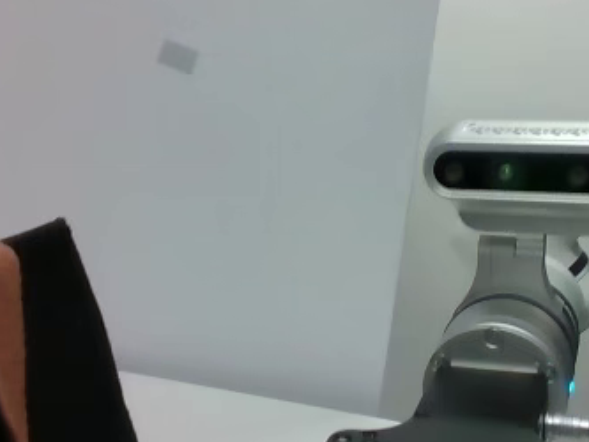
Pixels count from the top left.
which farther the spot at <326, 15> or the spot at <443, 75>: spot at <443, 75>
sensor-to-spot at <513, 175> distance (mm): 337
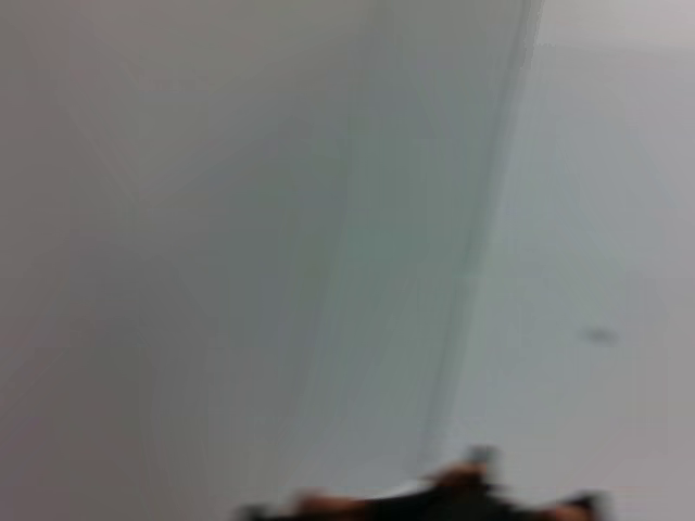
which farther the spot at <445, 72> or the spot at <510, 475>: spot at <510, 475>
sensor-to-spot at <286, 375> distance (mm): 700
